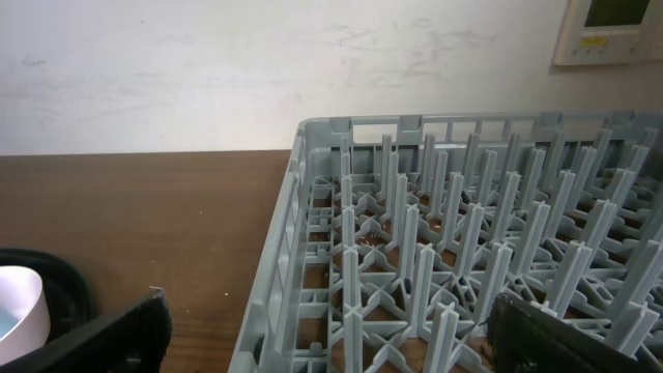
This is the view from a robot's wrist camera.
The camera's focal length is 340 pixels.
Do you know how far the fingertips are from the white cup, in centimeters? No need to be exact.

About 29cm straight-line.

